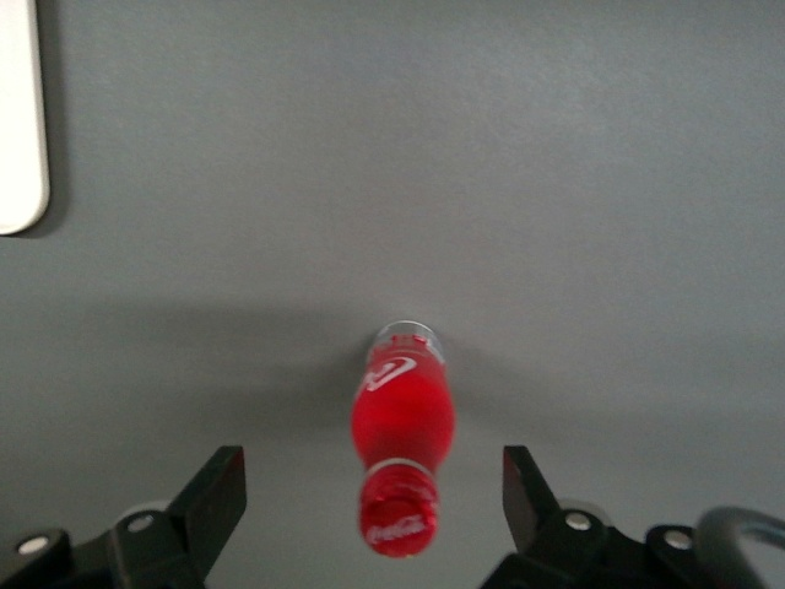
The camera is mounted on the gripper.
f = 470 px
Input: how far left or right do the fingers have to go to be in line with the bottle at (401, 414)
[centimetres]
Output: Maybe 1.1 centimetres right.
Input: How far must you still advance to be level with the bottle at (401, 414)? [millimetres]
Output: That'd be 50 millimetres.
